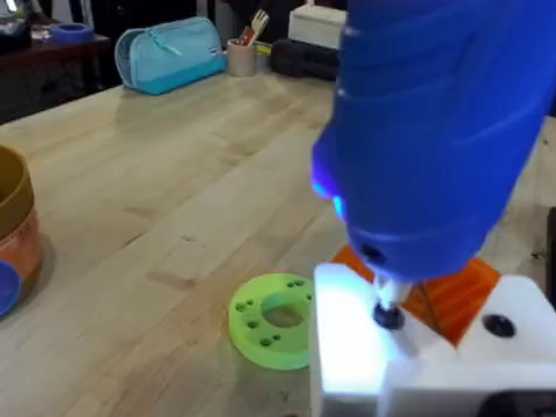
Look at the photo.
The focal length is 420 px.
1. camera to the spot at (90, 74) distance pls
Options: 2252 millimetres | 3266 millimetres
2252 millimetres
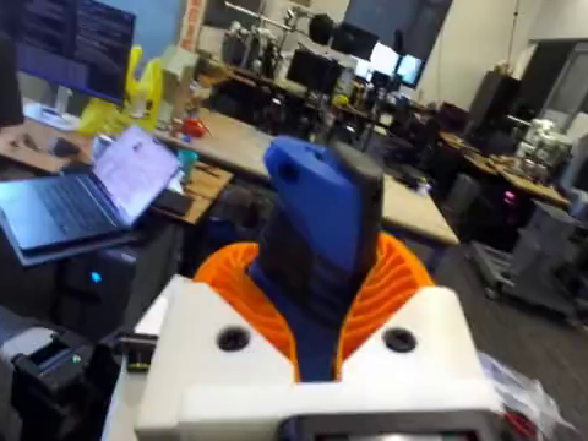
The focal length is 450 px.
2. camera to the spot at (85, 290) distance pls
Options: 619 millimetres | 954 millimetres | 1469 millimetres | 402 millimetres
1469 millimetres
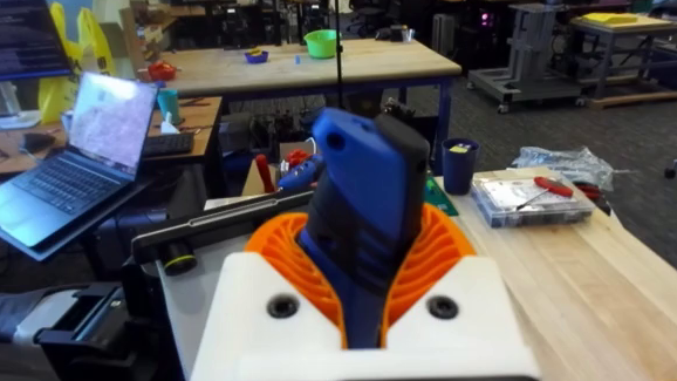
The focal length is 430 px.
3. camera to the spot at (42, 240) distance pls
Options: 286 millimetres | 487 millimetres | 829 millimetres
829 millimetres
